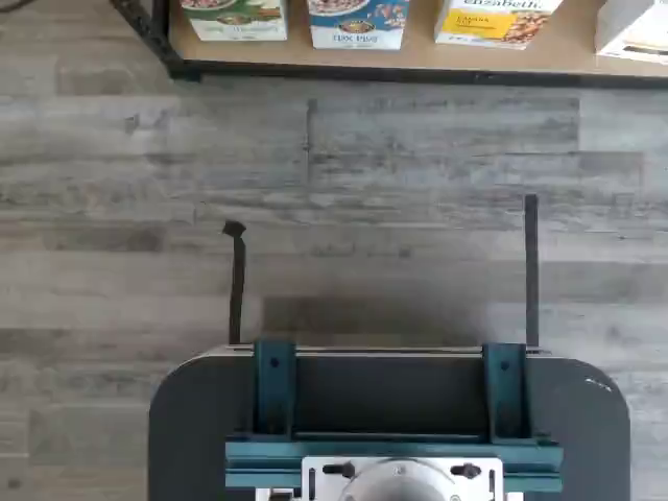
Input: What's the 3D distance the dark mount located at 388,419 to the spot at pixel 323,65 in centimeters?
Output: 52.6cm
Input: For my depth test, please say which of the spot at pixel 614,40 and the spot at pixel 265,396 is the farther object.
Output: The spot at pixel 614,40
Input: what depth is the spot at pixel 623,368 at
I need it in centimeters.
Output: 98.0cm
